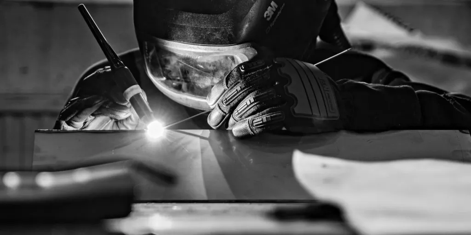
Which sits in front relative to the camera, the welding glove located at (x=275, y=99) or the helmet lens located at (x=187, y=69)? Answer in a sentence. The welding glove is the nearer one.
